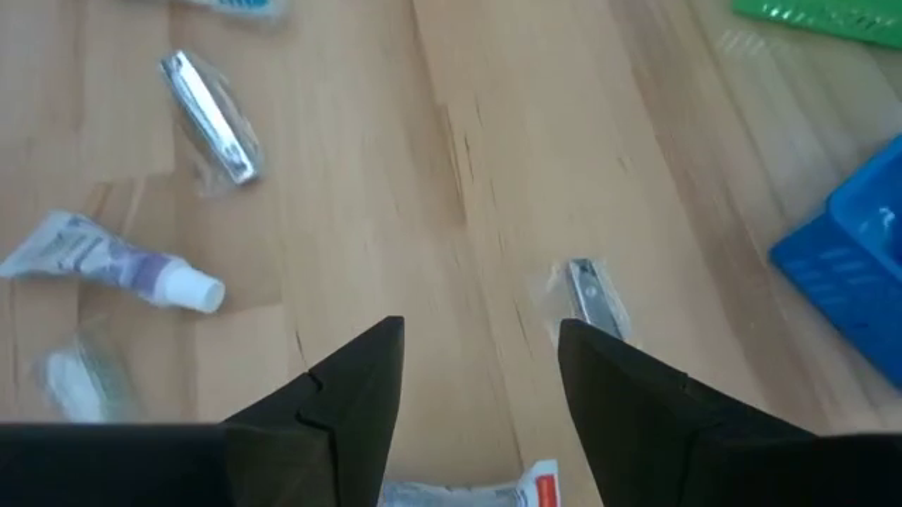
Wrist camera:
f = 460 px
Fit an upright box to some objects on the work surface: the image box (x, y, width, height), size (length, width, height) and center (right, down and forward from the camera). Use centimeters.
clear plastic packet: [159, 51, 105, 146]; [7.7, 3.4, 1.5]; [-12.1, -6.6, 22.9] cm

